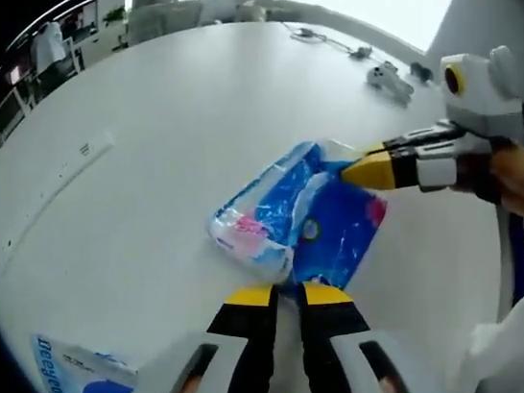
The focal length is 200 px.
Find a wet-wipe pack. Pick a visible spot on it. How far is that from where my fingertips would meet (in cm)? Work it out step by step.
Where the fingertips would meet: pixel (278, 276), depth ≈ 12.4 cm
Wet-wipe pack: pixel (298, 225), depth ≈ 13.5 cm
Ahead = object depth − fingertip depth = 13.5 − 12.4 = 1.1 cm
Right of the fingertips ≈ 1.4 cm
Down from the fingertips ≈ -3.2 cm
Straight-line distance = √(ahead² + right² + down²) = √(1.1² + 1.4² + (-3.2)²) = 3.7 cm
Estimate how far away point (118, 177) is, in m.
0.16
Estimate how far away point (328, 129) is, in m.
0.26
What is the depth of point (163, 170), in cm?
17.2
